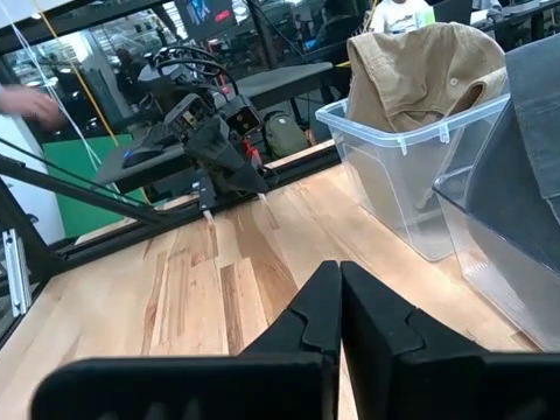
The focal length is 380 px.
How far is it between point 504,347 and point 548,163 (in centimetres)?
14.1

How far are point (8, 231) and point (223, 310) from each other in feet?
1.553

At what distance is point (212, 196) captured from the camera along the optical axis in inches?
29.55

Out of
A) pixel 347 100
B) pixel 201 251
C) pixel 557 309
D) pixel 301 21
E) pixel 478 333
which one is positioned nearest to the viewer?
pixel 557 309

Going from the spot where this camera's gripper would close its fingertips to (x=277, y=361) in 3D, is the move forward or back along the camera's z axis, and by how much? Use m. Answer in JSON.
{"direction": "back", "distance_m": 0.073}

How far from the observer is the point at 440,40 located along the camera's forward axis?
42.4 centimetres

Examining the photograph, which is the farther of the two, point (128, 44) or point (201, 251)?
point (128, 44)

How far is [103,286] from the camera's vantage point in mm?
614

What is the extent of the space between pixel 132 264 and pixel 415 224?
1.585 feet

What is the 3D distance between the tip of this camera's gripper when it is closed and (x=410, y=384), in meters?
0.056

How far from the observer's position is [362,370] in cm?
7.7

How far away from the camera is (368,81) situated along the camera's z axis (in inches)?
17.57

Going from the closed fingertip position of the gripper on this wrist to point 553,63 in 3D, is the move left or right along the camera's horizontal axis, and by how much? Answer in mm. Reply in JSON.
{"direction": "right", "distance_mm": 164}

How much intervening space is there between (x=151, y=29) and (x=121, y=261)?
3.668 m

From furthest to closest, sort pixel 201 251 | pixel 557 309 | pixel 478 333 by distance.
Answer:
1. pixel 201 251
2. pixel 478 333
3. pixel 557 309

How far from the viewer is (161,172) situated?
1.077 meters

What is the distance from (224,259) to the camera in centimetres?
55.6

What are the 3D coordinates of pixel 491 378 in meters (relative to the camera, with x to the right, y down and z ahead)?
(0.020, 0.016, 0.034)

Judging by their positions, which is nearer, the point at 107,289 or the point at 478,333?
the point at 478,333

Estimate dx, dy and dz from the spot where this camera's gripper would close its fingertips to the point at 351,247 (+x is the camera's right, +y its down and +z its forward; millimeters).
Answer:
(72, 29, 362)

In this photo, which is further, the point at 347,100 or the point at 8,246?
the point at 8,246

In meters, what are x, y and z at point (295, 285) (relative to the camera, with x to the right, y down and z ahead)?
(0.019, 0.087, 0.440)

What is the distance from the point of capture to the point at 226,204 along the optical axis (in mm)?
738

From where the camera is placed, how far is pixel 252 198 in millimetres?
745

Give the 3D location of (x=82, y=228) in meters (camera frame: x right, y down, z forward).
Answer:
(-1.647, 0.151, 3.265)

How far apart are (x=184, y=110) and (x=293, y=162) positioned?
0.345 m

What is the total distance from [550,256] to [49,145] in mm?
4144
